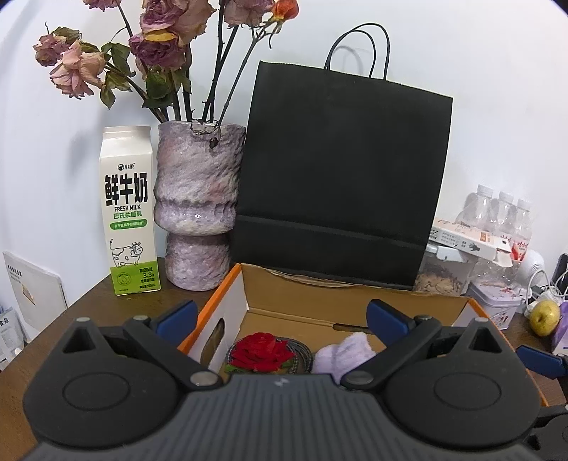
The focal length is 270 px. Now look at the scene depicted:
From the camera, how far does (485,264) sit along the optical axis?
0.38 m

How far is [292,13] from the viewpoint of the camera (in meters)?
0.17

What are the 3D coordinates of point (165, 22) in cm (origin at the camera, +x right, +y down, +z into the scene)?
(-11.4, -20.9, 17.7)

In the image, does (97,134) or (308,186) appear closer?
(308,186)

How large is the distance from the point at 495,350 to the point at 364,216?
26.5 cm

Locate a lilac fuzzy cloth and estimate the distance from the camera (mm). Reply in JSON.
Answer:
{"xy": [346, 355], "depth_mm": 213}

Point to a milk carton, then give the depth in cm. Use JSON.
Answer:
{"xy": [127, 220], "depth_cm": 30.5}

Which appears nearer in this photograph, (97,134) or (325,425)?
(325,425)

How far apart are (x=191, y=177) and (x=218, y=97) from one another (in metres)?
0.18

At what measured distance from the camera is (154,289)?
356 millimetres

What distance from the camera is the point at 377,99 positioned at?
27.3cm

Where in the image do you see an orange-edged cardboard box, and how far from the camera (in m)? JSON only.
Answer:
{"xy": [227, 312], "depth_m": 0.275}

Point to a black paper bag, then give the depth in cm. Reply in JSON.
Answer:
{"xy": [341, 184], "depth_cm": 31.1}

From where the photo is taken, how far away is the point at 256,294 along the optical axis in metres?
0.34

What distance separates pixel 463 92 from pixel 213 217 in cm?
47.5

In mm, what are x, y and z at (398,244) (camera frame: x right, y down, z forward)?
(151, 10, 322)

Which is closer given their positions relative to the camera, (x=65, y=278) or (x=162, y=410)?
(x=162, y=410)

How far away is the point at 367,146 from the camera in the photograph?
0.959ft

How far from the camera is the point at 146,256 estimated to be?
33.4 centimetres

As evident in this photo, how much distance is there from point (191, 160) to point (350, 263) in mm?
240

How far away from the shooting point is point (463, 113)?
0.35 metres
